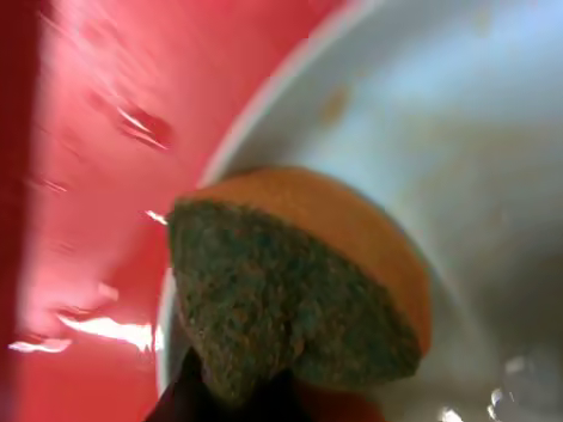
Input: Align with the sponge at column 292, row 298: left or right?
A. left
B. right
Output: B
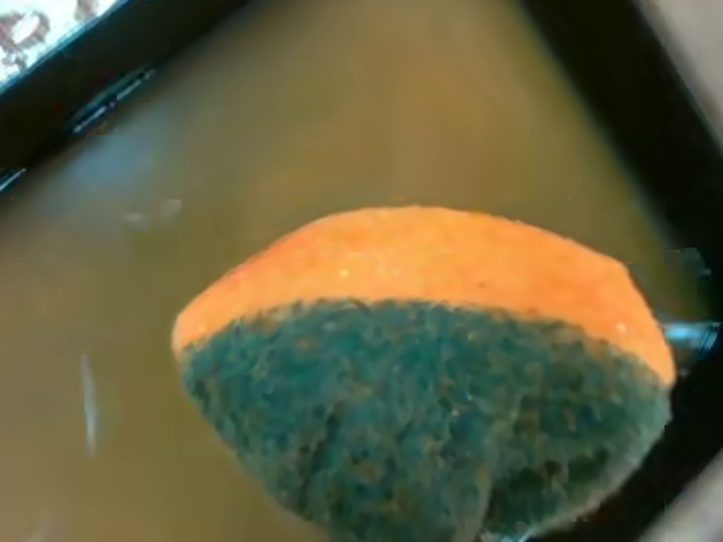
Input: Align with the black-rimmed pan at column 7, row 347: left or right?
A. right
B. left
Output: B
